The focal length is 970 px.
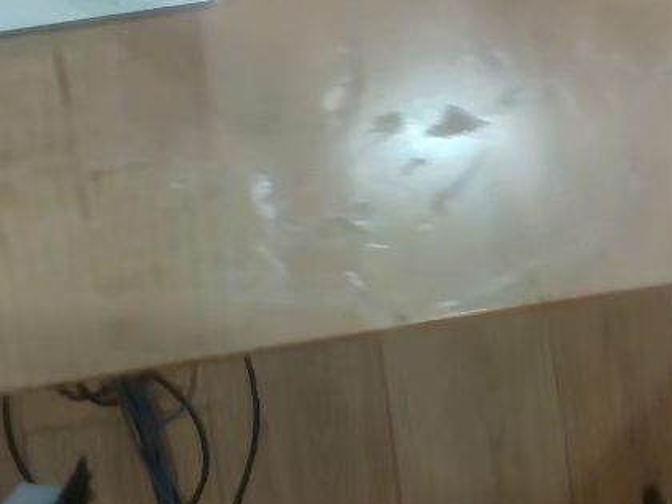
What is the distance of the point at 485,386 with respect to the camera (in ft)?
3.40

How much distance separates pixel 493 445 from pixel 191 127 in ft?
2.58

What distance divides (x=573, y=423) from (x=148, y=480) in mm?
454

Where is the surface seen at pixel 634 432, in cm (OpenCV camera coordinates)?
(32.4, 19.7, 105.1)

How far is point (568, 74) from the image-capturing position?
33.6 centimetres

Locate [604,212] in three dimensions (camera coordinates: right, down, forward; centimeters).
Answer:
(9.4, -1.4, 33.9)

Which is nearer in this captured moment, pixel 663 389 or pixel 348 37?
pixel 348 37

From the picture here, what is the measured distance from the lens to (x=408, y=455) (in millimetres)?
1030

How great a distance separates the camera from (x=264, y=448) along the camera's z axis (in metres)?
1.02

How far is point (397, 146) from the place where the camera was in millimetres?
332

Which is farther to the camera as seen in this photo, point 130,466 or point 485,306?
point 130,466

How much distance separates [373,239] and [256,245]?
4.0 cm

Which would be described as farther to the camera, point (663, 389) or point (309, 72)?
point (663, 389)

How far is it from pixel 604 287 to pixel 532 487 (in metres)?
0.76

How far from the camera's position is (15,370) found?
0.33 metres

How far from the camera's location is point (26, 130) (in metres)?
0.32

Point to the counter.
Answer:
(487, 124)

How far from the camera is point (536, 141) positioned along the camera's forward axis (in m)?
0.34
